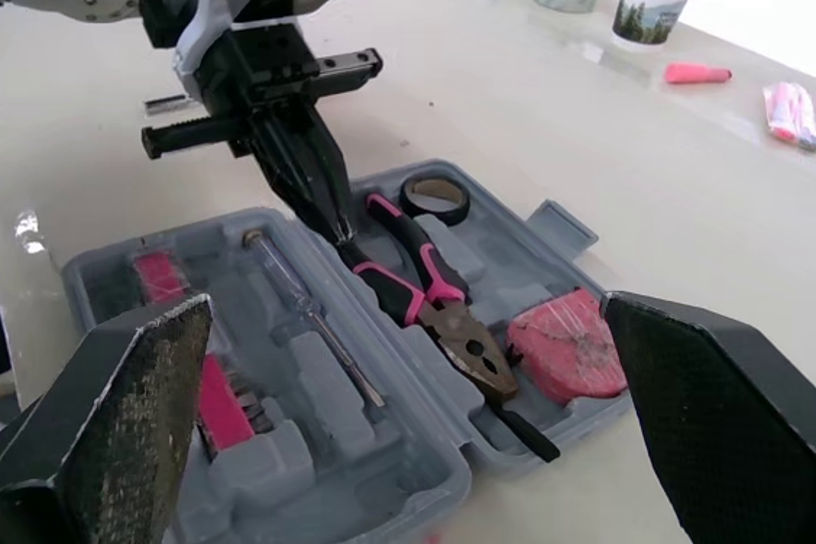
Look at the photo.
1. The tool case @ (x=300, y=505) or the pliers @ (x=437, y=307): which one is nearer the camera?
It's the tool case.
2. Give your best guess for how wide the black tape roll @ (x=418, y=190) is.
Probably around 4.5cm.
